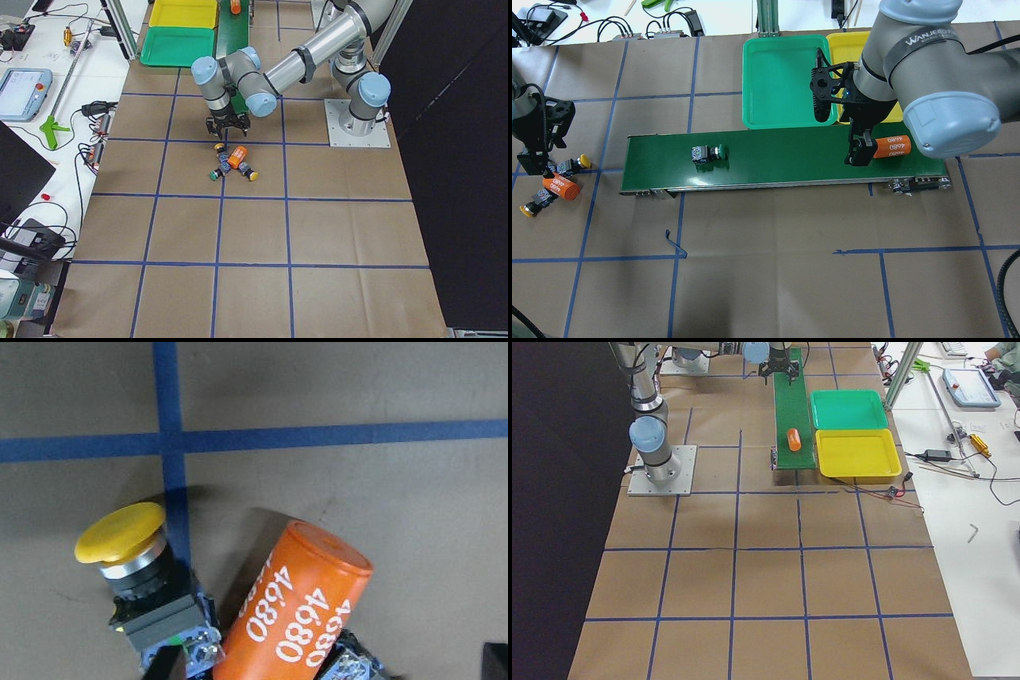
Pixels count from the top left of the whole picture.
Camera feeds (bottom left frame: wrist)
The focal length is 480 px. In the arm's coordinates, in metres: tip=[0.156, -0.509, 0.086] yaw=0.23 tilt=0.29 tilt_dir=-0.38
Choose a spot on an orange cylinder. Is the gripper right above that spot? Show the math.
Orange cylinder: at (296, 637)
Going straight down, the gripper lands at: (303, 588)
Gap right in the image ≈ -0.004 m
Gap up in the image ≈ -0.023 m
Image right, in the arm's axes = (cos(yaw), sin(yaw)) = (cos(0.23), sin(0.23)) = (0.974, 0.228)
Image up, in the arm's axes = (-sin(yaw), cos(yaw)) = (-0.228, 0.974)
Move = gap right × image right + gap up × image up = -0.004 × (0.974, 0.228) + (-0.023) × (-0.228, 0.974) = (0.001, -0.023) m
New position = tip + move = (0.156, -0.509) + (0.001, -0.023) = (0.157, -0.532) m
Length of the move = √(0.001² + (-0.023)²) = 0.023 m
Lined up (within 0.02 m)? 0.023 ≥ 0.02, so no
